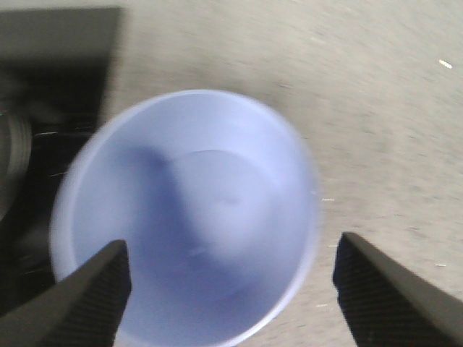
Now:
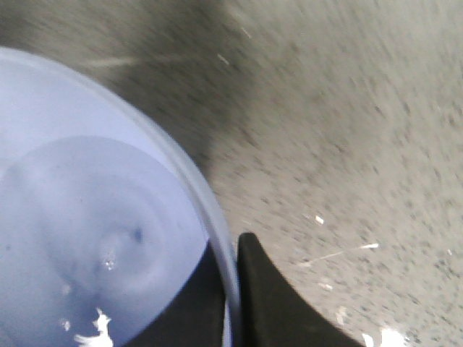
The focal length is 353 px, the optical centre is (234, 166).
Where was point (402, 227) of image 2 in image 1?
[385, 203]
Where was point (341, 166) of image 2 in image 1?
[342, 162]
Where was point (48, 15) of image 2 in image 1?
[153, 65]
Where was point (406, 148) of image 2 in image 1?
[385, 152]
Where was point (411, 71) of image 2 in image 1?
[385, 107]
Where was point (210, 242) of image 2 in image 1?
on the gripper
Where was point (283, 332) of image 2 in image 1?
on the gripper
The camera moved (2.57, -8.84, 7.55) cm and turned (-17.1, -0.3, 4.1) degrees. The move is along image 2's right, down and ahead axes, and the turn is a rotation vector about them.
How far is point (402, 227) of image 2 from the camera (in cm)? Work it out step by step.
Match in image 1: (385, 203)
Lens distortion: small
With the camera's turn undone = (385, 203) rotated by (17.1, 0.3, -4.1) degrees = (388, 85)
Shift in y = 85 - 227 = -142 px
Pixels from centre = 85 - 166 = -81 px
Depth = (focal length * move down - pixels from centre * move ahead) / shift = (353 * (-8.84) - (-81) * 7.55) / (-142) = (-3120.52 - (-611.55)) / (-142) = -2508.97 / (-142) = 17.7 cm
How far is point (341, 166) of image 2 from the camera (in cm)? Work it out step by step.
Match in image 1: (342, 162)
Lens distortion: small
With the camera's turn undone = (342, 162) rotated by (17.1, 0.3, -4.1) degrees = (345, 45)
Shift in y = 45 - 166 = -121 px
Pixels from centre = 45 - 166 = -121 px
Depth = (focal length * move down - pixels from centre * move ahead) / shift = (353 * (-8.84) - (-121) * 7.55) / (-121) = (-3120.52 - (-913.55)) / (-121) = -2206.97 / (-121) = 18.2 cm
